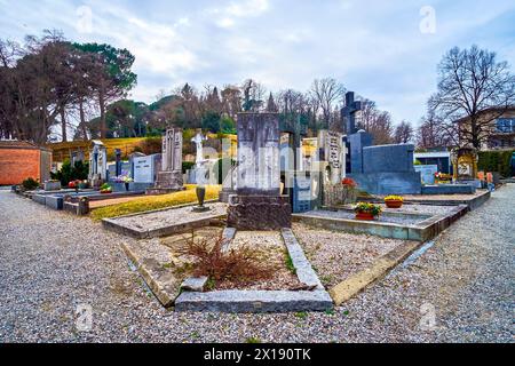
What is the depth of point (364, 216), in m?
6.125
